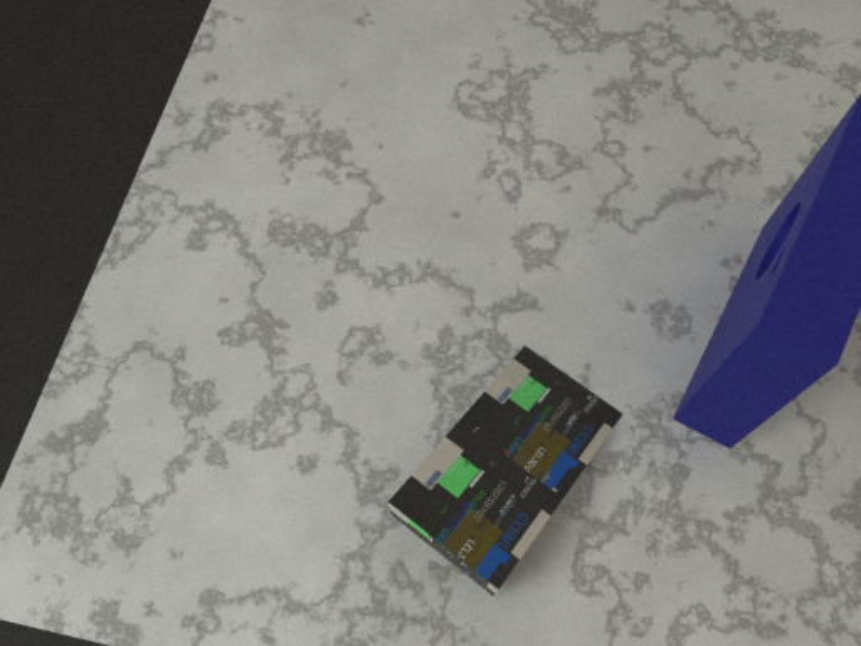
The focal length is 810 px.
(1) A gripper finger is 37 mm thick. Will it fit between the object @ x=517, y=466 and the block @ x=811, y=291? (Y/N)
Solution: N
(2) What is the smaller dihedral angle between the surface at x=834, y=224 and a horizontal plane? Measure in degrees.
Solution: 0°
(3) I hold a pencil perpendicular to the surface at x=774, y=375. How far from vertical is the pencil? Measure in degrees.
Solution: 90°
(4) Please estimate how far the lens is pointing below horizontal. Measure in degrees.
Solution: 66°
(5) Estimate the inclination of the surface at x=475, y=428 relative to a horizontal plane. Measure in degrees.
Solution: 15°
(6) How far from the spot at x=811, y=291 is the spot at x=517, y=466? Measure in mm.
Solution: 130 mm
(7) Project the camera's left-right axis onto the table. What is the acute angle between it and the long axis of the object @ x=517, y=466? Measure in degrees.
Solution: 52°
